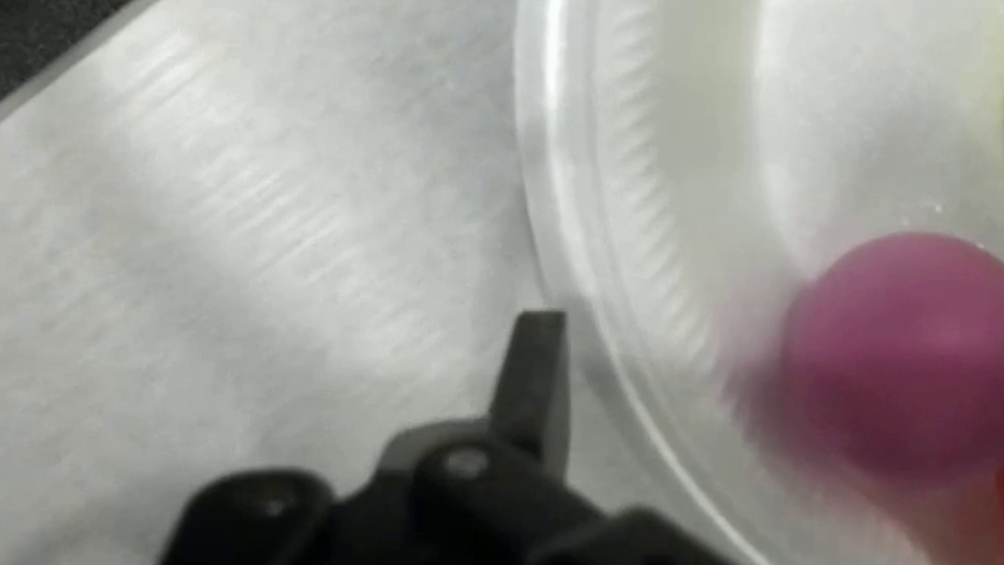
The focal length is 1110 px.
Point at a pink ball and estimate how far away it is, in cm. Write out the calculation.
Position in the image: (918, 333)
Endpoints: (915, 234), (915, 483)
Size in pixels = 483 − 234 = 249 px
Actual size ≈ 3.7 cm
Depth = focal length × actual size / size in pixels = 1110 × 3.7 / 249 = 16.5 cm
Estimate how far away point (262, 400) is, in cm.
19.8
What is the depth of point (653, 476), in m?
0.194
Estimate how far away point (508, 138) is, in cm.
18.8
